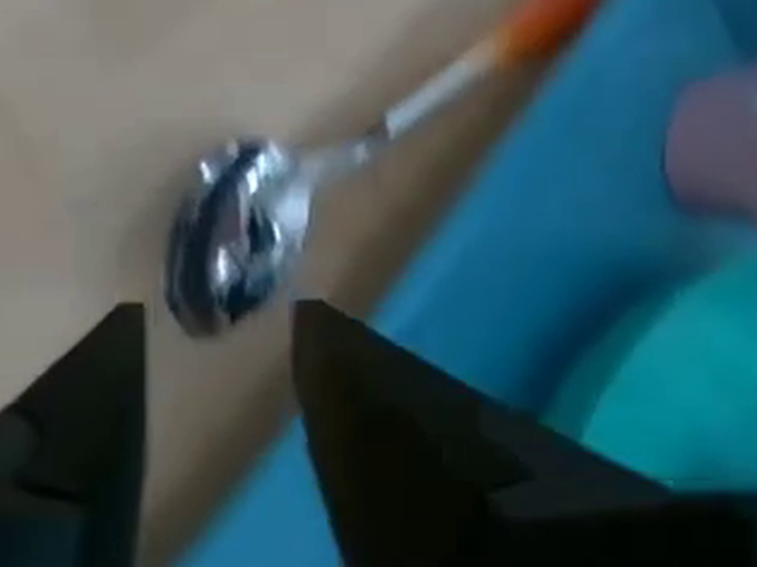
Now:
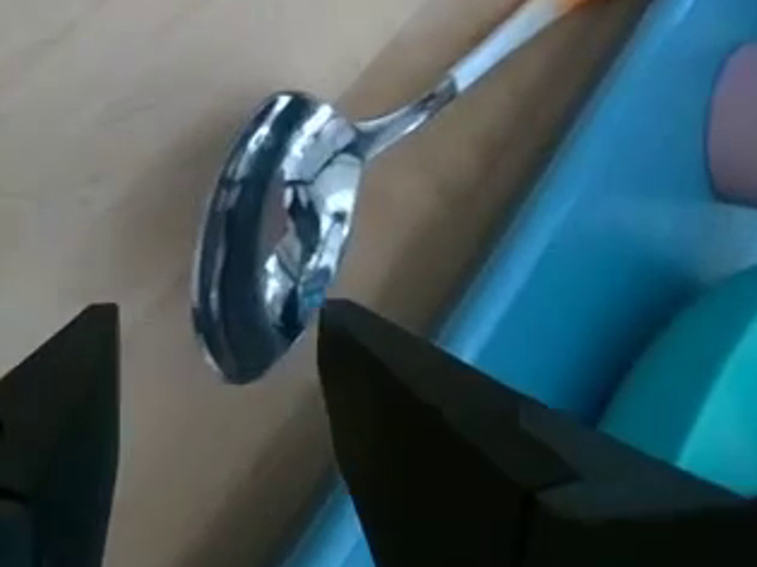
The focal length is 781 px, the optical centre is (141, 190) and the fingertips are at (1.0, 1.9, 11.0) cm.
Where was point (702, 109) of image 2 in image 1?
[656, 137]
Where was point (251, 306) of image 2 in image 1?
[205, 286]
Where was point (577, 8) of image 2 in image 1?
[515, 61]
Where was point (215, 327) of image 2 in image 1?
[179, 300]
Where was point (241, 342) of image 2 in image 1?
[199, 310]
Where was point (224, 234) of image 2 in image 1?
[185, 238]
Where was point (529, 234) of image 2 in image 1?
[451, 237]
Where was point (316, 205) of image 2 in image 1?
[268, 217]
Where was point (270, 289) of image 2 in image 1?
[221, 274]
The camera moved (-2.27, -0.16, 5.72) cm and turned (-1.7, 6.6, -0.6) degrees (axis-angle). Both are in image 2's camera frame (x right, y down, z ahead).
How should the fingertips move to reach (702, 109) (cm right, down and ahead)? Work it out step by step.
Same point in image 1: (656, 137)
Lens distortion: small
Without the rotation = (656, 137) rotated by (1.7, -6.6, 0.6) degrees = (537, 122)
Shift in x = 537 - 702 = -165 px
Pixels from centre = 537 - 141 = 396 px
Depth = (focal length · move right - pixels from centre · move ahead) / shift = (781 · (-2.27) - 396 · 5.72) / (-165) = (-1772.87 - 2265.12) / (-165) = -4037.99 / (-165) = 24.5 cm
Right of the camera ≈ 17.9 cm
Down from the camera ≈ -2.6 cm
From the fingertips = (right, down, depth) - fingertips = (17.9, -2.6, 24.5) - (1.0, 1.9, 11.0) = (16.9, -4.5, 13.5) cm
Between the fingers? no
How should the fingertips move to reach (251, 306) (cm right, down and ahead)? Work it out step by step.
Same point in image 1: (205, 286)
Lens distortion: small
Without the rotation = (205, 286) rotated by (1.7, -6.6, 0.6) degrees = (114, 262)
Shift in x = 114 - 251 = -137 px
Pixels from centre = 114 - 141 = -27 px
Depth = (focal length · move right - pixels from centre · move ahead) / shift = (781 · (-2.27) - (-27) · 5.72) / (-137) = (-1772.87 - (-154.44)) / (-137) = -1618.43 / (-137) = 11.8 cm
Right of the camera = (x - centre x) · depth / focal length = (251 - 141) · 11.8 / 781 = 1.7 cm
Down from the camera = (y - centre y) · depth / focal length = (306 - 190) · 11.8 / 781 = 1.8 cm
From the fingertips = (right, down, depth) - fingertips = (1.7, 1.8, 11.8) - (1.0, 1.9, 11.0) = (0.7, -0.1, 0.8) cm
Between the fingers? maybe
